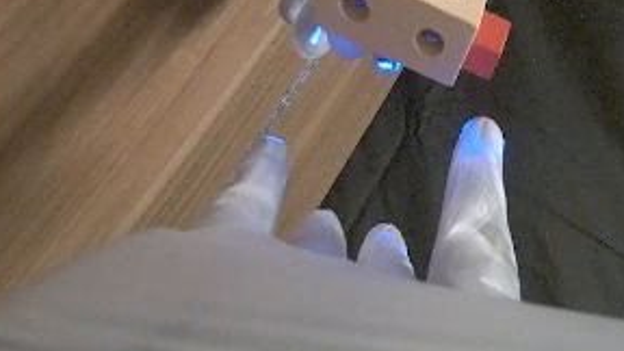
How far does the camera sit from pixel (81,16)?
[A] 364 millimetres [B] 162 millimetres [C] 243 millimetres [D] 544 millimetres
C

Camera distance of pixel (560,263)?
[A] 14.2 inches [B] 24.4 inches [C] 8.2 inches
B

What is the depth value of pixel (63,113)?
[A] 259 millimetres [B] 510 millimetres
A

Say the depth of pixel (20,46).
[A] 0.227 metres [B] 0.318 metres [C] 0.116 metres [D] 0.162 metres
A

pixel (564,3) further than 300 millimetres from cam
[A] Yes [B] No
A

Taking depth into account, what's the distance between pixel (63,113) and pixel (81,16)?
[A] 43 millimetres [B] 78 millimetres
A

